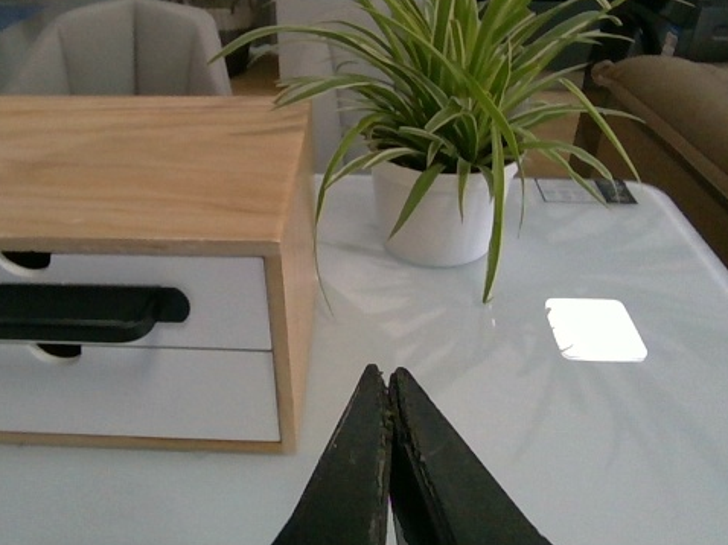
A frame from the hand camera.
Where along the depth axis is the potted spider plant located at column 451, row 79, counting from the camera, in inches? Not visible? Then just say null.

23.8 inches

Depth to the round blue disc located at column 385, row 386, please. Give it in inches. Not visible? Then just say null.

null

Distance between the spot at column 675, row 73 and the spot at column 651, row 509 please
Give it in inches.

54.8 inches

